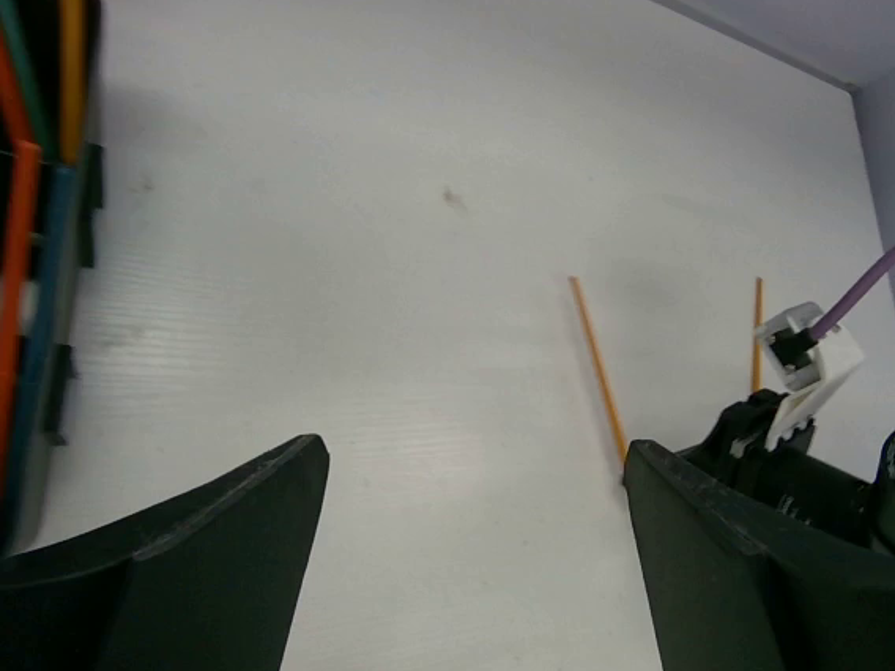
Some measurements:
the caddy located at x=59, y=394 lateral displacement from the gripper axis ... left: 6.7 inches
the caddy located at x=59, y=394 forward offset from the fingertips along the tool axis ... 2.6 inches
